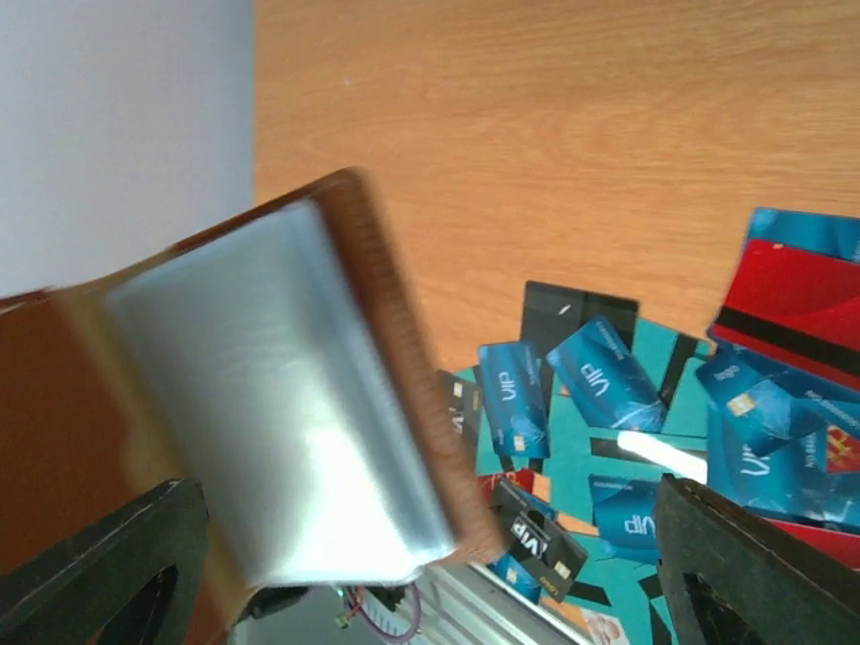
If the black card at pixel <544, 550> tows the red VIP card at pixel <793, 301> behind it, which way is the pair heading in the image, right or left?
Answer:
Left
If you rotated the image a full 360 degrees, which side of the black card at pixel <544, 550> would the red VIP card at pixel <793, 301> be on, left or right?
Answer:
Right
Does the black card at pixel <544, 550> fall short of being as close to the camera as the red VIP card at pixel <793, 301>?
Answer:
Yes
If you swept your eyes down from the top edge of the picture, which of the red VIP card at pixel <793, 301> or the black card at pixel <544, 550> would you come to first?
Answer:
The red VIP card
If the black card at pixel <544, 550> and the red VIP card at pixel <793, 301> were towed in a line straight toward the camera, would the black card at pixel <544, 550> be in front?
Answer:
No
